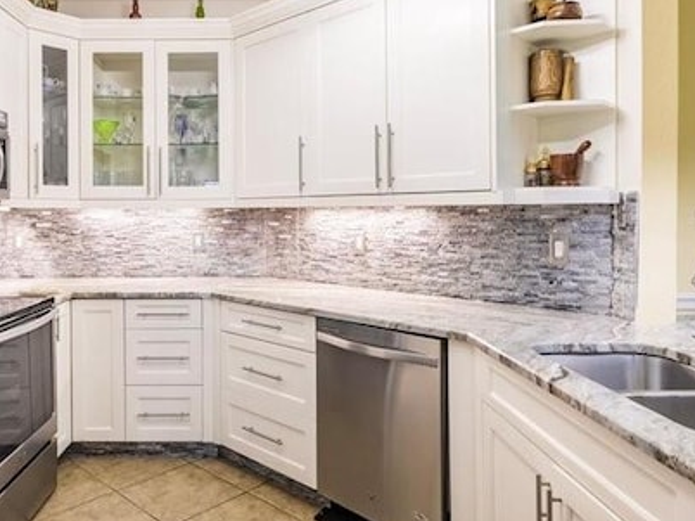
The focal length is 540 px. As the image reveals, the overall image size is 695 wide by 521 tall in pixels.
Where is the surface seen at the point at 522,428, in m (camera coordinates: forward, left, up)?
(1.67, -0.49, -0.47)

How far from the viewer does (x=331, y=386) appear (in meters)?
2.42

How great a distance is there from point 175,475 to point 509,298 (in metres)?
1.87

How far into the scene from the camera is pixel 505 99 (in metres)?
2.25

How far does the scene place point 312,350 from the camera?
8.21ft

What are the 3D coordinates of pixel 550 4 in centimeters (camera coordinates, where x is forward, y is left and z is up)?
(224, -81, 104)

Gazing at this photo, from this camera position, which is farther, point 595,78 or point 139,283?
point 139,283

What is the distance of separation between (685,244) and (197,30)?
2710 millimetres

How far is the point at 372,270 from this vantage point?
3.04 m

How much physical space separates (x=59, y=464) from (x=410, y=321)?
2.08 m

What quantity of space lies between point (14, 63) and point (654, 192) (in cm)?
301

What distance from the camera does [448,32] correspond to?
7.53ft

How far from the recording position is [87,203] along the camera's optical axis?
9.84 feet

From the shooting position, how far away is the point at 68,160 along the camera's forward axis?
295 cm

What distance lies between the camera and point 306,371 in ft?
8.32

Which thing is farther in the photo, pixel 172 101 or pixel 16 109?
pixel 172 101

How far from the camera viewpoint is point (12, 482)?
2.12 meters

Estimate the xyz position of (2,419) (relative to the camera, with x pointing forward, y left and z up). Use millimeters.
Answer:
(2037, 1372, -633)

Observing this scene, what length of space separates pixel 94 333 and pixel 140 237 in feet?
2.53

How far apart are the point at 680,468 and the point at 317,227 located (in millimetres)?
2420

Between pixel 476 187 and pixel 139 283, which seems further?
pixel 139 283
